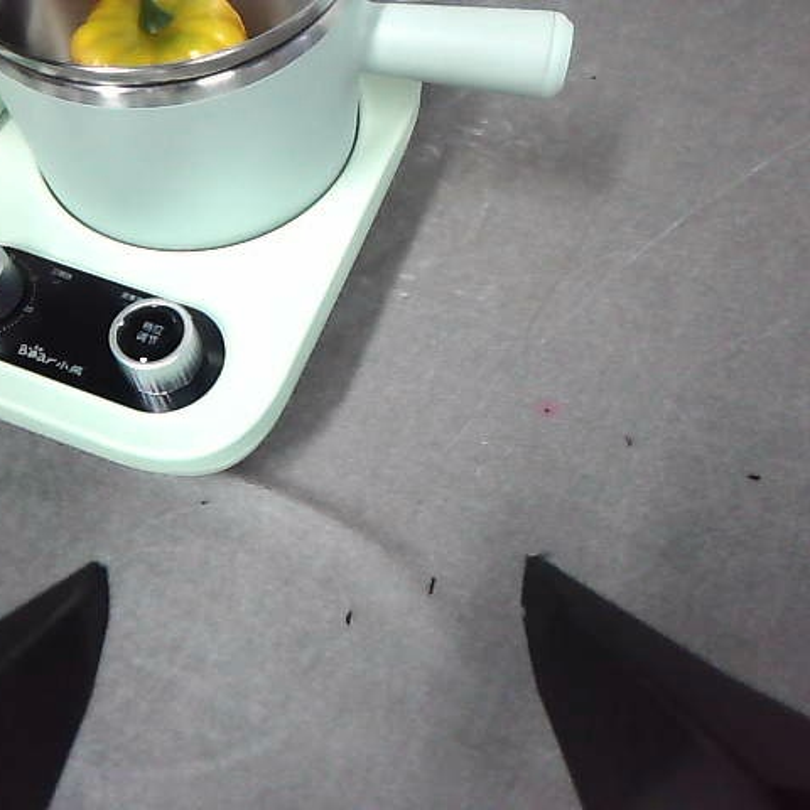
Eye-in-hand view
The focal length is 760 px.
How far in front of the end effector tip, along its axis, is the pumpkin @ (x=156, y=27)?
~25.0 cm.
sideways and vertical correction to aim the gripper at the pumpkin @ (x=156, y=27)?
6.5 cm to the left / 10.2 cm up.
